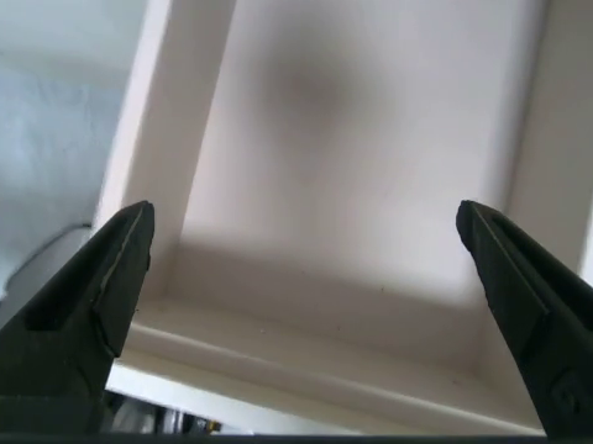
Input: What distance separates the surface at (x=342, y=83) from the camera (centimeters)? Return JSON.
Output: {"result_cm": 42.7}
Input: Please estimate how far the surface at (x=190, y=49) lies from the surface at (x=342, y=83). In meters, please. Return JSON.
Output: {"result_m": 0.158}
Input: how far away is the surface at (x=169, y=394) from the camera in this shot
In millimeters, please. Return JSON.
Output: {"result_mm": 245}
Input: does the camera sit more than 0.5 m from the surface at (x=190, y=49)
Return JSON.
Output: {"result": false}
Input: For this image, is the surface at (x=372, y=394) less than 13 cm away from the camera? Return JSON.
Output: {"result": false}
